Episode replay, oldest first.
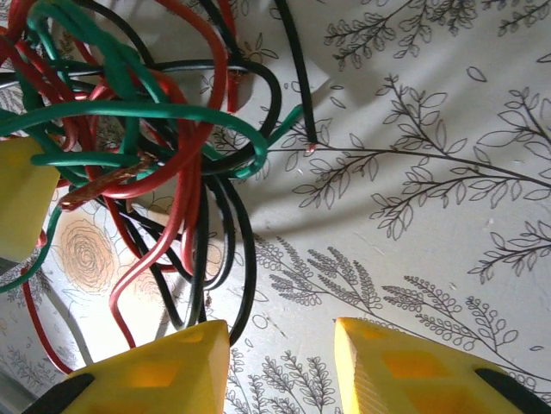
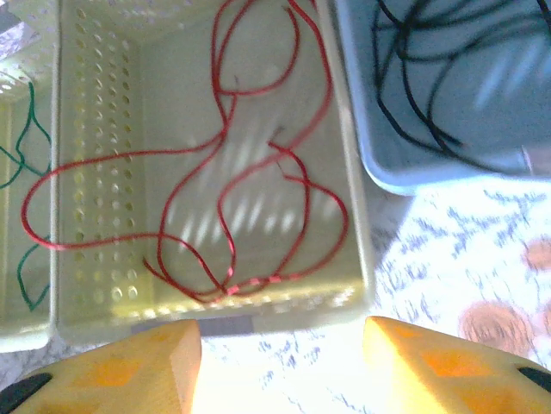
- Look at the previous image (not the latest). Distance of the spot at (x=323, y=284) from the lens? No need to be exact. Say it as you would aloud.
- One hundred sixteen millimetres
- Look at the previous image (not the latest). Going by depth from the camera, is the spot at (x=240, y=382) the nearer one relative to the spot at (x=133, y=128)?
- No
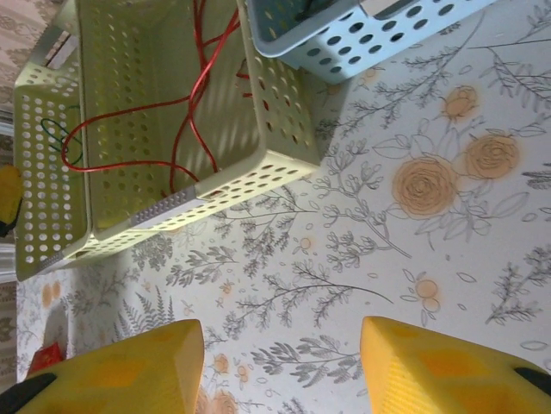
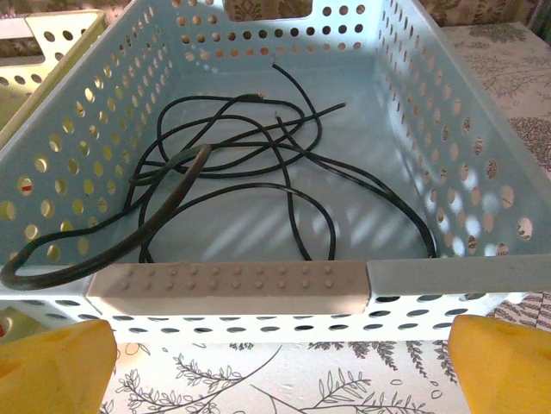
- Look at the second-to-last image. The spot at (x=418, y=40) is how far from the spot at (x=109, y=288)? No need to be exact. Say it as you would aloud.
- Four hundred thirty-nine millimetres
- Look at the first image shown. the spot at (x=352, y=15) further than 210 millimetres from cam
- No
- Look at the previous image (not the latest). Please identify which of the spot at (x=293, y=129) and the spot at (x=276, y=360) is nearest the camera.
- The spot at (x=293, y=129)
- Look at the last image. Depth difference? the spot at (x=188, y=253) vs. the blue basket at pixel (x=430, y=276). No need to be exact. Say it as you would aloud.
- One hundred seven millimetres
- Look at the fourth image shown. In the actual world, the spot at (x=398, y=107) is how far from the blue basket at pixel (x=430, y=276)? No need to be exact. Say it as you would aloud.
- One hundred eighty-six millimetres
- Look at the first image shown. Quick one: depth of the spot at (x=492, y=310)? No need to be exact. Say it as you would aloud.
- Ninety-seven millimetres
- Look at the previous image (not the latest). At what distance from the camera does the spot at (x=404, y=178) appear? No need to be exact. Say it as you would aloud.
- Two hundred twenty-five millimetres
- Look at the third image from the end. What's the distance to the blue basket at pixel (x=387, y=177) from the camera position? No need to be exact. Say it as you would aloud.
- One hundred fifty-six millimetres
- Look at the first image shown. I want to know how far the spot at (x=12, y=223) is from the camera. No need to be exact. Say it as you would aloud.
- Eighty-nine millimetres
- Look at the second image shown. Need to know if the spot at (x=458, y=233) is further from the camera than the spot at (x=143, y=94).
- No
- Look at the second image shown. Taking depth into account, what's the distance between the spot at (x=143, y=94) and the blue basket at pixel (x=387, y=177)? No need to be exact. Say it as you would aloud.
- Two hundred seventy-two millimetres
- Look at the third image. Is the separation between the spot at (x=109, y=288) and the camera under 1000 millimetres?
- Yes
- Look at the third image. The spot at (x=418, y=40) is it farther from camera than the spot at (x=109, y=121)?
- No
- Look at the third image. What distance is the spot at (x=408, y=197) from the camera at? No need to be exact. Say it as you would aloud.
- Two hundred twenty-two millimetres
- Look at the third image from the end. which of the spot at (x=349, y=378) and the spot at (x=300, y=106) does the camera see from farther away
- The spot at (x=300, y=106)
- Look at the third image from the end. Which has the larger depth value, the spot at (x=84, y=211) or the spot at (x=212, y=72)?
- The spot at (x=212, y=72)
